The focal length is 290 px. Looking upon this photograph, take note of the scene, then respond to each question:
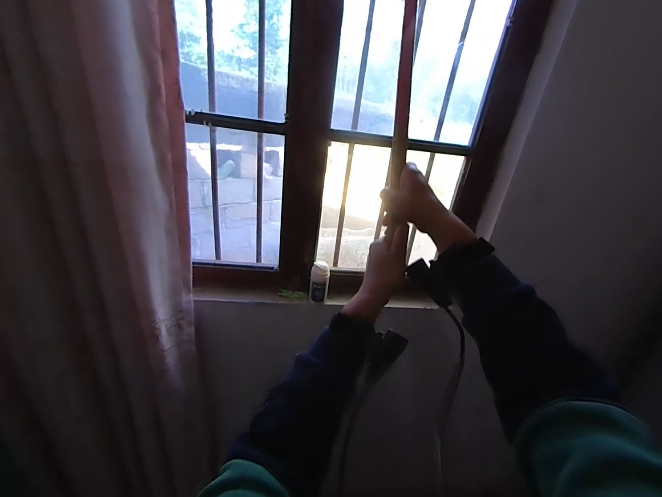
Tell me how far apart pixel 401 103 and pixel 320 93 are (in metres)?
0.26

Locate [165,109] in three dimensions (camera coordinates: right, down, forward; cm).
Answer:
(-29.3, -24.5, 50.6)

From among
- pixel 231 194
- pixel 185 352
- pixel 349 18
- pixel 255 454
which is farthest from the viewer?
pixel 231 194

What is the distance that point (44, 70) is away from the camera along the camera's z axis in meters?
0.39

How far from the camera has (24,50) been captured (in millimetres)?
378

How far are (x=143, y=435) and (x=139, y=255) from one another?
1.467 ft

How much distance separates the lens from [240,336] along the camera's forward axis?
803 mm

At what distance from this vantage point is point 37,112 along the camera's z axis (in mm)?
407

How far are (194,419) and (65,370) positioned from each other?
314 mm

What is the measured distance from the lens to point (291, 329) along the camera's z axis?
0.76 meters

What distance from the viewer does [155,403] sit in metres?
0.64

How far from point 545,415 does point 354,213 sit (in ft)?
1.99

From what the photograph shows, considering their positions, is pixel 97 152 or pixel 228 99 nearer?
pixel 97 152

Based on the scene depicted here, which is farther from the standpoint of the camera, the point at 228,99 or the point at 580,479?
the point at 228,99

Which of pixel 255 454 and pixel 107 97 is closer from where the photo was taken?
pixel 255 454

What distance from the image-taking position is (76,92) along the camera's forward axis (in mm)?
401

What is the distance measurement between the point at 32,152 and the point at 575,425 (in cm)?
72.6

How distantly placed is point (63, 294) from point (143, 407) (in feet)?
0.99

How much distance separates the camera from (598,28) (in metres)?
0.79

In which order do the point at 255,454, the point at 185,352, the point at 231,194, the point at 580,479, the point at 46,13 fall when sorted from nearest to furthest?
the point at 580,479
the point at 255,454
the point at 46,13
the point at 185,352
the point at 231,194

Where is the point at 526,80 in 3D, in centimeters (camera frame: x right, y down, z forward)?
(43.7, -37.3, 63.7)

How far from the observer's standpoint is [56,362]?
554mm

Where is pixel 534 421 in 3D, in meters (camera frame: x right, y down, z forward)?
(0.177, 0.150, 0.247)
